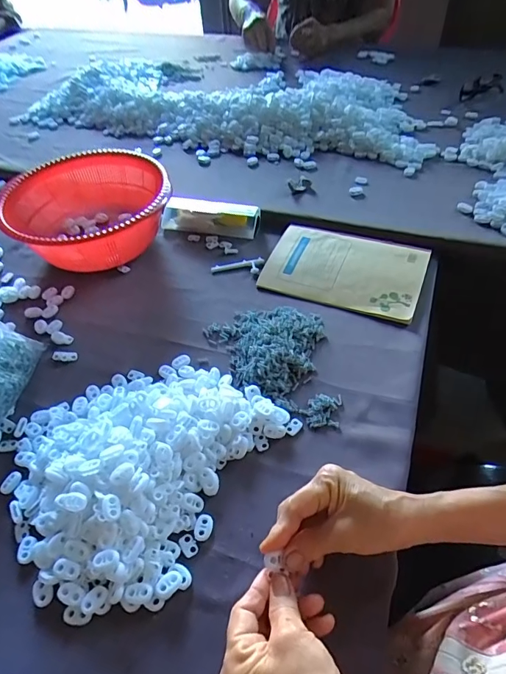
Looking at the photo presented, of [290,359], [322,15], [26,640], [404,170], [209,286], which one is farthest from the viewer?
[322,15]

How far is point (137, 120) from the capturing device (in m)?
0.936

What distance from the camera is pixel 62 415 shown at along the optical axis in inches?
17.67

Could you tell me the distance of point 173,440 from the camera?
1.281 ft

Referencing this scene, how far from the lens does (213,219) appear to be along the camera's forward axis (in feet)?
2.219

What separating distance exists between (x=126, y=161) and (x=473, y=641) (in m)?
0.734

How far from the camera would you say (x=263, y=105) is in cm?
87.1

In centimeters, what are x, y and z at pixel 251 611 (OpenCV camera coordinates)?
(-0.1, 19.4, 28.0)

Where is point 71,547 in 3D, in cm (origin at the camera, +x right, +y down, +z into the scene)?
(-15.2, 17.7, 34.0)

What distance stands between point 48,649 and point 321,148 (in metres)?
0.847

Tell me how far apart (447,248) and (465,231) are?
0.036 metres

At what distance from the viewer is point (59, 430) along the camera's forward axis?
0.426 metres

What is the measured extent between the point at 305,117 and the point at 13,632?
2.969 ft

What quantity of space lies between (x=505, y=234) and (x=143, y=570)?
0.623 metres

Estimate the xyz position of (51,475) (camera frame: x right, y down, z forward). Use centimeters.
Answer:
(-18.4, 12.7, 37.7)

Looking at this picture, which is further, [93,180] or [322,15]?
[322,15]

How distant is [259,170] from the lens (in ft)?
2.606

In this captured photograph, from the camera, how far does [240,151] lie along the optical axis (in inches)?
32.98

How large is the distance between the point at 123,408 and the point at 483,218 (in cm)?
57.4

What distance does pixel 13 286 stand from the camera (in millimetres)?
622

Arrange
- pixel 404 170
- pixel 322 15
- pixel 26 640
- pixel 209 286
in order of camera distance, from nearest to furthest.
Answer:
pixel 26 640 → pixel 209 286 → pixel 404 170 → pixel 322 15

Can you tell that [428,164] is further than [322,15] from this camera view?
No

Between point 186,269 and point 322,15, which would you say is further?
point 322,15
